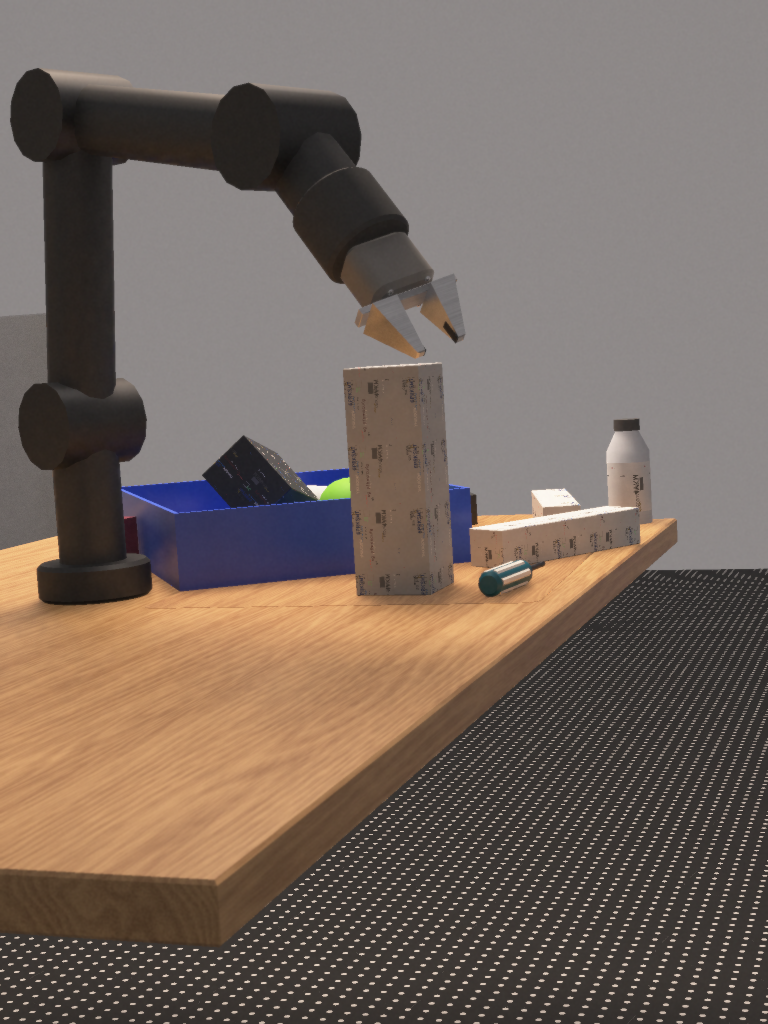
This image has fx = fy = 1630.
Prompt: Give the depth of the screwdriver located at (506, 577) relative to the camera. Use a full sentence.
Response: In camera coordinates, the screwdriver located at (506, 577) has a depth of 140 cm.

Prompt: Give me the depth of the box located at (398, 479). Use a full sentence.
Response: In camera coordinates, the box located at (398, 479) has a depth of 143 cm.

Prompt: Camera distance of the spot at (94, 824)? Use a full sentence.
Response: The distance from the camera to the spot at (94, 824) is 78 cm.

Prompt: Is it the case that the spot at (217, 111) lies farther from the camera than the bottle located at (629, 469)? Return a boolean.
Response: False

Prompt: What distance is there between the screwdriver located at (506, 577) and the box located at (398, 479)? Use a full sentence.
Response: The real-world distance between the screwdriver located at (506, 577) and the box located at (398, 479) is approximately 13 cm.

